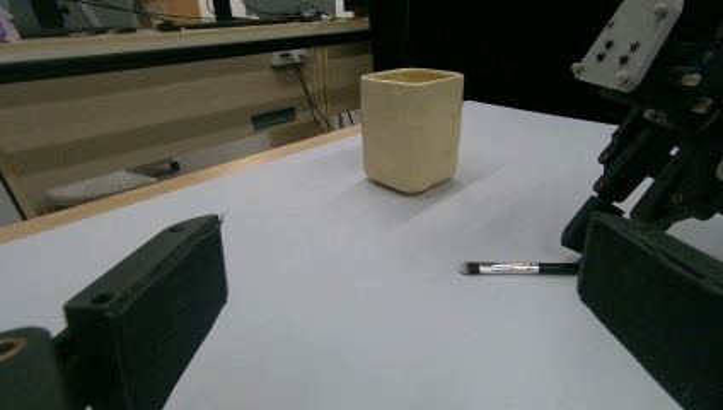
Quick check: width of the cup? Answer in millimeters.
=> 96 mm.
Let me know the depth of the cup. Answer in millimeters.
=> 321 mm.
